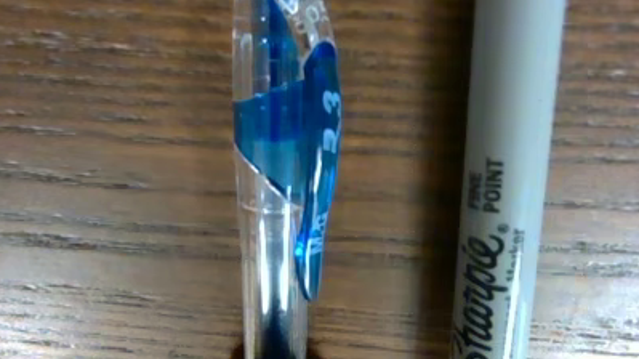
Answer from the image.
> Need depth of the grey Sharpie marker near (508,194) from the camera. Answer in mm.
About 75 millimeters.
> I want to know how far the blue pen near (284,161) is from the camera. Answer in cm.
About 8 centimeters.
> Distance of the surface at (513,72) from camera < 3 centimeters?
Nope.
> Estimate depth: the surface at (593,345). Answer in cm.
About 9 centimeters.
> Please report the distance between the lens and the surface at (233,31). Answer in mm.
About 76 millimeters.
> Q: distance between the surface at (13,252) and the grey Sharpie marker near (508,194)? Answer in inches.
About 3 inches.
